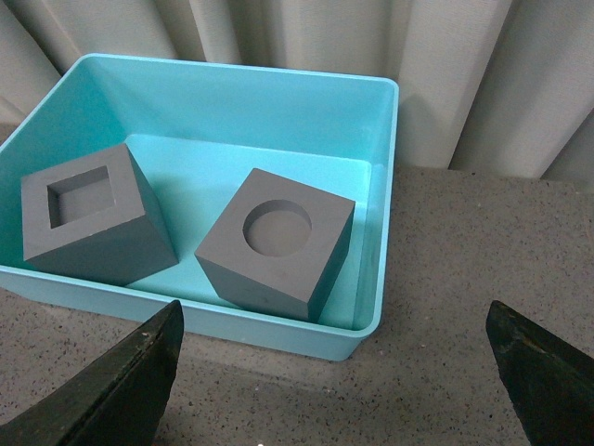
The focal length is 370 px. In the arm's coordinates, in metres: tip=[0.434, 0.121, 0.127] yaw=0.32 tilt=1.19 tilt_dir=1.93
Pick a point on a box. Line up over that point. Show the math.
Box: pixel (197, 123)
Where the gripper would land: (327, 437)
Offset right in the image ≈ -0.135 m
Offset up in the image ≈ 0.301 m
Image right, in the arm's axes = (cos(yaw), sin(yaw)) = (cos(0.32), sin(0.32)) = (0.949, 0.315)
Image up, in the arm's axes = (-sin(yaw), cos(yaw)) = (-0.315, 0.949)
Move = offset right × image right + offset up × image up = -0.135 × (0.949, 0.315) + 0.301 × (-0.315, 0.949) = (-0.223, 0.243) m
Goal = tip + move = (0.434, 0.121) + (-0.223, 0.243) = (0.211, 0.364) m
Length of the move = √((-0.223)² + 0.243²) = 0.330 m
Lined up before moving (within 0.02 m)? 0.330 ≥ 0.02, so no
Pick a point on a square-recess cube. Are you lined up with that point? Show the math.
Square-recess cube: pixel (94, 225)
Where the gripper would land: (327, 437)
Offset right in the image ≈ -0.170 m
Offset up in the image ≈ 0.125 m
Image right, in the arm's axes = (cos(yaw), sin(yaw)) = (cos(0.32), sin(0.32)) = (0.949, 0.315)
Image up, in the arm's axes = (-sin(yaw), cos(yaw)) = (-0.315, 0.949)
Move = offset right × image right + offset up × image up = -0.170 × (0.949, 0.315) + 0.125 × (-0.315, 0.949) = (-0.201, 0.065) m
Goal = tip + move = (0.434, 0.121) + (-0.201, 0.065) = (0.233, 0.186) m
Length of the move = √((-0.201)² + 0.065²) = 0.211 m
Lined up (within 0.02 m)? 0.211 ≥ 0.02, so no
